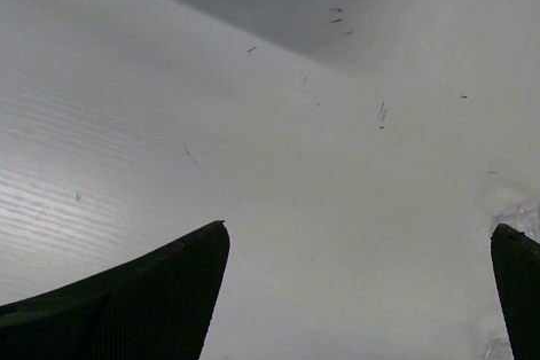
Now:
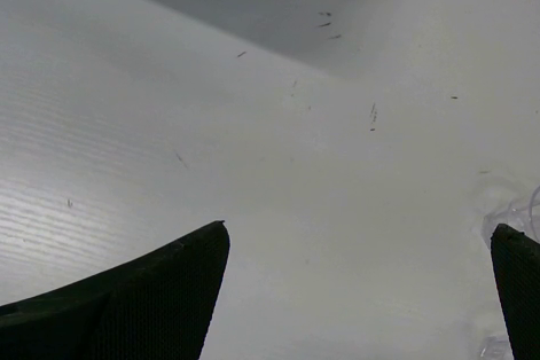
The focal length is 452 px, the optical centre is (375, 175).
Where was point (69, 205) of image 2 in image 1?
[77, 199]
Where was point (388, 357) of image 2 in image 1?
[392, 356]
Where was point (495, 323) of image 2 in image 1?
[499, 324]
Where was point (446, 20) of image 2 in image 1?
[457, 18]
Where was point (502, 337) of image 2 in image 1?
[505, 338]
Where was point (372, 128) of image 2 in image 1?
[380, 127]
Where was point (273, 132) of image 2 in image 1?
[281, 128]
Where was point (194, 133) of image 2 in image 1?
[202, 128]
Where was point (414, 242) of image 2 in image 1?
[420, 242]
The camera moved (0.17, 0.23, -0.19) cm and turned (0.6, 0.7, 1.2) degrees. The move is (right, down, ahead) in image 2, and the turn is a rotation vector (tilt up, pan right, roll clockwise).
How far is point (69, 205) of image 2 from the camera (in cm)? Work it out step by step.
Match in image 1: (77, 199)
Lens distortion: small
With the camera's turn undone = (77, 199) rotated by (-0.6, -0.7, -1.2) degrees = (69, 210)
Shift in y = 210 - 205 = 5 px, too small to triangulate
Estimated depth ≈ 27.8 cm
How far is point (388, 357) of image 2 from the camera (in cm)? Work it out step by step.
Match in image 1: (392, 356)
Lens distortion: small
With the camera's turn undone = (392, 356) rotated by (-0.6, -0.7, -1.2) degrees = (390, 361)
Shift in y = 361 - 357 = 4 px, too small to triangulate
Estimated depth ≈ 33.8 cm
